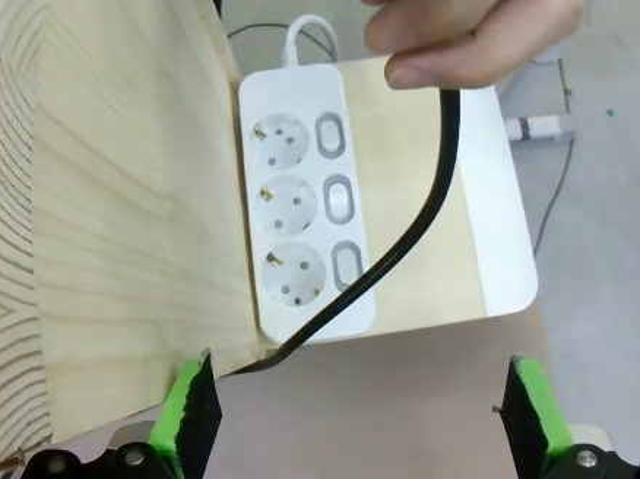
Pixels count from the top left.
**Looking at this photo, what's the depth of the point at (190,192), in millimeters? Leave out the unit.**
200

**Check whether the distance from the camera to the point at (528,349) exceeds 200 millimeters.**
Yes

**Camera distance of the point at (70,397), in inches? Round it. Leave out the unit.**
3

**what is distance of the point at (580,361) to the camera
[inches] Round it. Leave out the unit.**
49

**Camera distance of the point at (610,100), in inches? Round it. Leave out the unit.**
53

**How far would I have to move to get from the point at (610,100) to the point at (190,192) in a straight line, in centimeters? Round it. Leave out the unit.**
152

